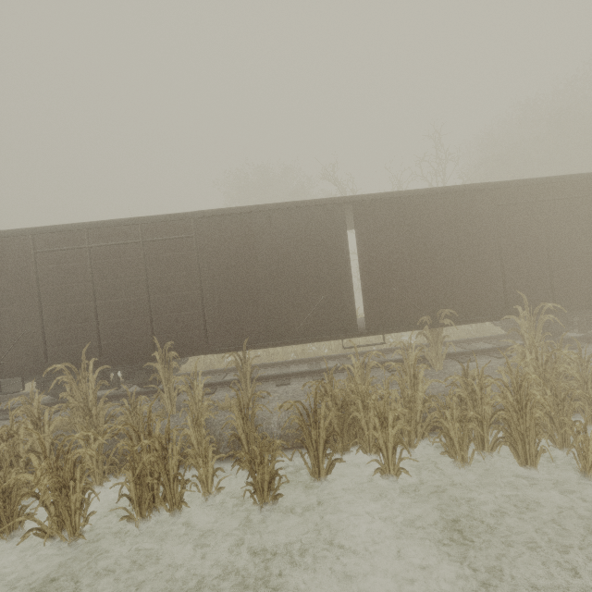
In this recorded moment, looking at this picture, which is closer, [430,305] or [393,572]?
[393,572]

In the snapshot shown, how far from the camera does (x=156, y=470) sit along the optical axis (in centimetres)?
478

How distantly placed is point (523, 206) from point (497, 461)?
6464mm

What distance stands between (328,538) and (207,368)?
848 centimetres

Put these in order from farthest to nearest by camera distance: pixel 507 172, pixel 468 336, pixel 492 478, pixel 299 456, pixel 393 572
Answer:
pixel 507 172, pixel 468 336, pixel 299 456, pixel 492 478, pixel 393 572

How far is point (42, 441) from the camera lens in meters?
4.38

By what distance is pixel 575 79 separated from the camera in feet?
76.1

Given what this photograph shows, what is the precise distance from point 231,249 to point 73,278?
158 inches

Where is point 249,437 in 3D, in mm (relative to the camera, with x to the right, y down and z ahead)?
(-875, 2643, 5547)

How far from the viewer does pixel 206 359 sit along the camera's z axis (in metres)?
11.4

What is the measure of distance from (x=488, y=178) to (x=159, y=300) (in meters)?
23.6

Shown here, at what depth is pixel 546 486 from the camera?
467 cm

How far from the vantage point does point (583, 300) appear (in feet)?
26.3

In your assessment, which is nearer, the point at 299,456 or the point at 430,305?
the point at 299,456

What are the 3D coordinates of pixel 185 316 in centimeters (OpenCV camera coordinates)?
(-283, 53, 757)

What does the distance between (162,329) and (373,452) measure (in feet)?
18.5

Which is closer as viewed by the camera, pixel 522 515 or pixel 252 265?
pixel 522 515

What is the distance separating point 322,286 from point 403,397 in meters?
3.31

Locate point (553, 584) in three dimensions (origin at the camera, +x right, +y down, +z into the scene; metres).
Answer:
(2.84, 3.17, 3.26)

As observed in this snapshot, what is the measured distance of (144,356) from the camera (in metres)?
7.53

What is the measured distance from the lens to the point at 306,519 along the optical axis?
15.1 ft

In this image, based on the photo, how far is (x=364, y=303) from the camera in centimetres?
775

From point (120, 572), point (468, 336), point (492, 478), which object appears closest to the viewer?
point (120, 572)
